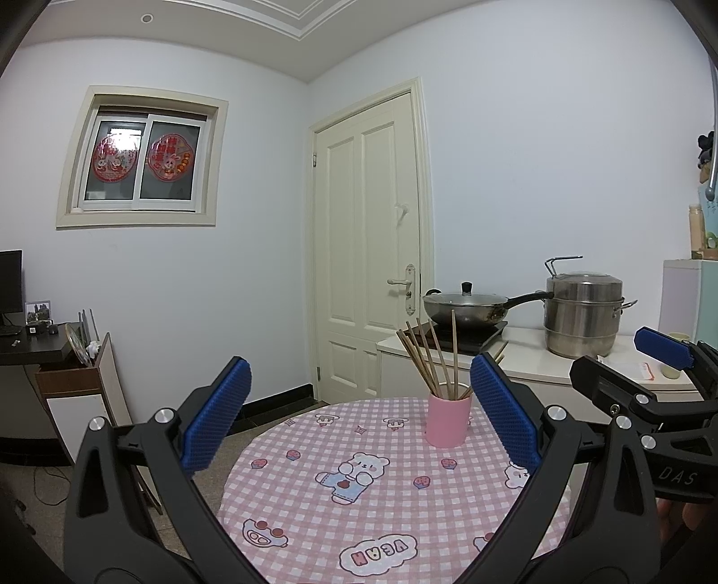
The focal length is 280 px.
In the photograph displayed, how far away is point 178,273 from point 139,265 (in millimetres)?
242

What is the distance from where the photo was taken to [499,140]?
100.5 cm

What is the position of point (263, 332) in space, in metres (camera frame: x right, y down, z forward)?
(-0.636, 0.360, 1.710)

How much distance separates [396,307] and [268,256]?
0.89 m

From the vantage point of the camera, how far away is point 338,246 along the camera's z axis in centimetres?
171.3

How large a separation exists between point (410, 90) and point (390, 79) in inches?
8.22

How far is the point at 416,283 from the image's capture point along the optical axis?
133.9cm

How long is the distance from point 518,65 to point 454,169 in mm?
660

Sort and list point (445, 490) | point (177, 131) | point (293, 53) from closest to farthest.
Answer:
point (445, 490), point (177, 131), point (293, 53)

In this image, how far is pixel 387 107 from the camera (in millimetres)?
1405

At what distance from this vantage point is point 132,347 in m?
1.08

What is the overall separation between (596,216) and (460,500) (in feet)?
3.44

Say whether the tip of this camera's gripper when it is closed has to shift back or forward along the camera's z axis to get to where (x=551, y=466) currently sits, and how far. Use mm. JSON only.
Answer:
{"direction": "back", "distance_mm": 86}

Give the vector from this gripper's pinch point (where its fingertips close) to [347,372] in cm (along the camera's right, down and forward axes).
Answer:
(-9.3, 58.3, 159.3)

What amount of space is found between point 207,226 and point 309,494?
1513 mm

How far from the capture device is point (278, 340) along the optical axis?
5.855ft

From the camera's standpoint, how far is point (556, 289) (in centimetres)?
66.5

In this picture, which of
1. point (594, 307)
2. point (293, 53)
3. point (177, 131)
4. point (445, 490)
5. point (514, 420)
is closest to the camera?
point (514, 420)

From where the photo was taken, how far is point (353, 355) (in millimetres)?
1679

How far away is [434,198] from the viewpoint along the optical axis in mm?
1253

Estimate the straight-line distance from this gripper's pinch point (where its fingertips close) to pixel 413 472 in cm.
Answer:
37.6

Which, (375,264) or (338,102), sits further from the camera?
(338,102)

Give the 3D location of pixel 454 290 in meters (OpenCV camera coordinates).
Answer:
(0.421, 0.064, 1.209)

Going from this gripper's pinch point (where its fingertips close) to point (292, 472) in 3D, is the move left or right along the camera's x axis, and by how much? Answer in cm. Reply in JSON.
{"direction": "left", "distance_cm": 11.2}

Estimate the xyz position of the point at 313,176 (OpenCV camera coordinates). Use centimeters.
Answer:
(-34.2, -70.6, 185.5)

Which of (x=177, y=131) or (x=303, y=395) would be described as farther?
(x=303, y=395)
